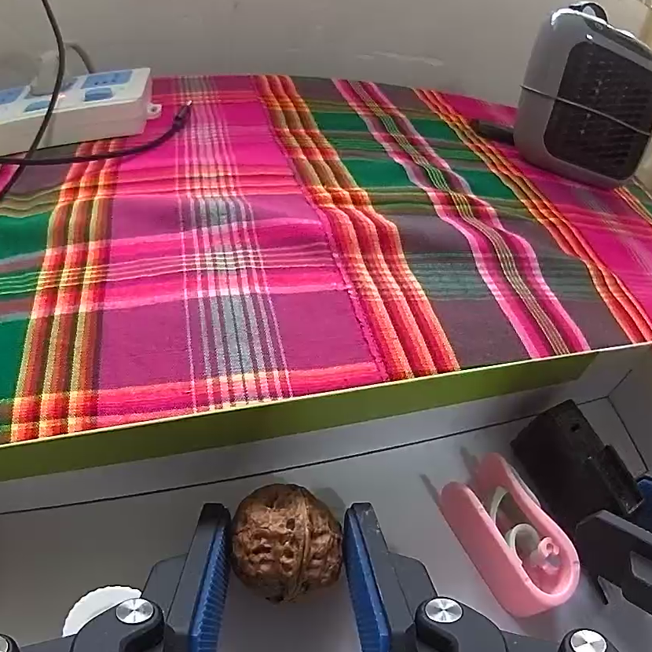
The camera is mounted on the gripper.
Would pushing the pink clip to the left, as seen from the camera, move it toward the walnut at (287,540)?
yes
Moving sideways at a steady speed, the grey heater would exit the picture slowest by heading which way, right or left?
left
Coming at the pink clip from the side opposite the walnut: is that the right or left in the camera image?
right
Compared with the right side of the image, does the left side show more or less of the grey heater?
less
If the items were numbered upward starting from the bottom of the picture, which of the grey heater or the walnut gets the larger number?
the grey heater
